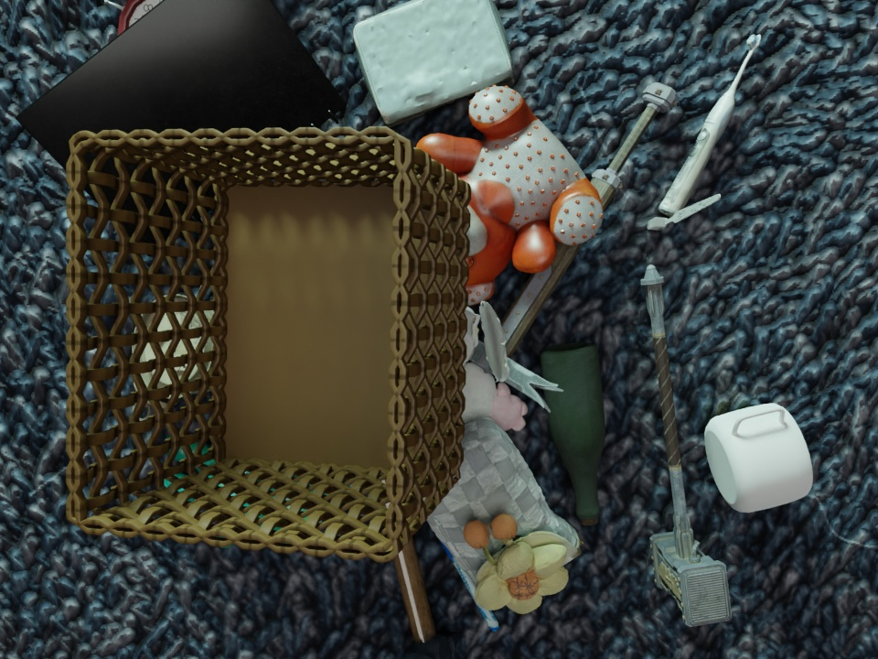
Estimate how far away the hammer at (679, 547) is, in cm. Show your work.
Edge pixels: (645, 270), (722, 623)
True span across the view ~ 33.6 cm
Span in pixels = sqrt((722 - 645)**2 + (623 - 270)**2) = 361 px
Focal length ~ 840 px
Depth = focal length * true span / span in pixels = 840 * 33.6 / 361 = 78.2 cm
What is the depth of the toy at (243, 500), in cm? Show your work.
Edge pixels: (141, 502), (374, 529)
True span across the view ~ 22.1 cm
Span in pixels = sqrt((374 - 141)**2 + (529 - 502)**2) = 235 px
Depth = focal length * true span / span in pixels = 840 * 22.1 / 235 = 79.0 cm
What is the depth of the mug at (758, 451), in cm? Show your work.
Edge pixels: (744, 408), (772, 508)
True span across the view ~ 9.7 cm
Span in pixels = sqrt((772 - 744)**2 + (508 - 408)**2) = 104 px
Depth = focal length * true span / span in pixels = 840 * 9.7 / 104 = 78.3 cm
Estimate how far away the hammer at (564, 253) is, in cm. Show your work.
Edge pixels: (649, 84), (527, 394)
True span across the view ~ 31.0 cm
Span in pixels = sqrt((649 - 527)**2 + (394 - 84)**2) = 333 px
Depth = focal length * true span / span in pixels = 840 * 31.0 / 333 = 78.2 cm
